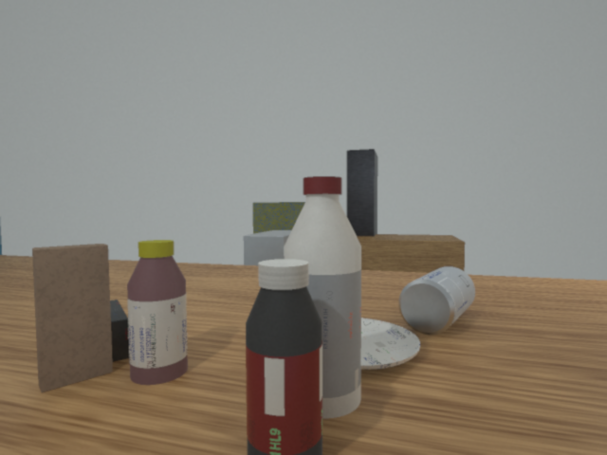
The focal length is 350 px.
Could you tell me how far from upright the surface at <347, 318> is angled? 0°
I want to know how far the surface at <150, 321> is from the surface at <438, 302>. 30.5 cm
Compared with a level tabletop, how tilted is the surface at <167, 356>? 90°
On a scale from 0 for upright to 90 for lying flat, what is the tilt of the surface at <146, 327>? 0°
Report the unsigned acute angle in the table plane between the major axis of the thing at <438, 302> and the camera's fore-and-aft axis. 37°
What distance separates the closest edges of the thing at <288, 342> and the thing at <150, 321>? 11.6 cm
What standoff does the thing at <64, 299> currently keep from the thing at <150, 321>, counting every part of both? 1.8 cm
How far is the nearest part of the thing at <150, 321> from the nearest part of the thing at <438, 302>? 25.0 cm
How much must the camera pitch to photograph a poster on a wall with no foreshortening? 3°
